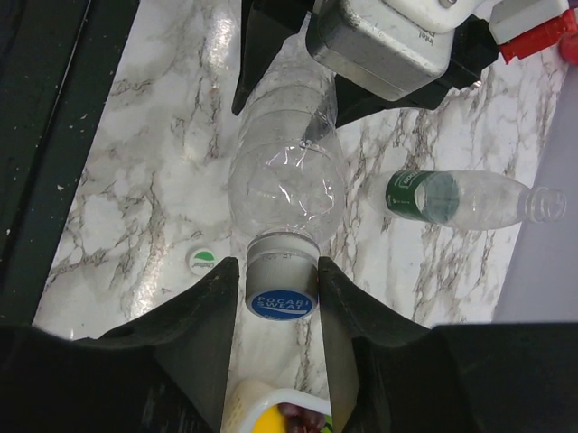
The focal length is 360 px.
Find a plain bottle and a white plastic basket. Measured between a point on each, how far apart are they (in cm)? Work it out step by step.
Plain bottle: at (468, 200), depth ≈ 34.6 cm
White plastic basket: at (254, 396), depth ≈ 37.2 cm
Offset in the image plane ≈ 29.6 cm
Depth offset = 37.2 − 34.6 = 2.6 cm
Total distance = √(offset in the image plane² + depth offset²) = √(29.6² + 2.6²) = 29.7 cm
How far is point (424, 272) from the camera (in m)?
0.562
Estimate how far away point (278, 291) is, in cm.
13.4
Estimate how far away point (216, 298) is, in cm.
10.2
